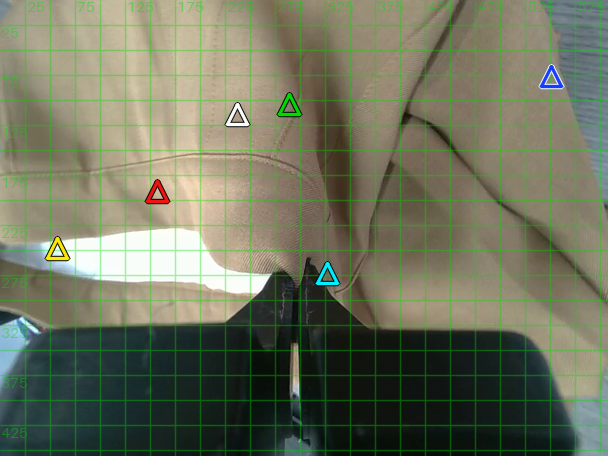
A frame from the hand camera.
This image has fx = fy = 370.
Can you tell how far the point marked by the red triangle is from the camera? The depth is 210 millimetres.
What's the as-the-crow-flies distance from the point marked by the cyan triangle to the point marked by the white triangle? That's roughly 76 millimetres.
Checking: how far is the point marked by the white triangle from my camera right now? About 154 millimetres from the camera.
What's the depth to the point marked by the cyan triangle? 158 millimetres, roughly.
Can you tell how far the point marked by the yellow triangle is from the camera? About 283 millimetres from the camera.
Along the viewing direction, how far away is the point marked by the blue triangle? It's about 143 millimetres away.
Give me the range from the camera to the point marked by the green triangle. Roughly 151 millimetres from the viewpoint.
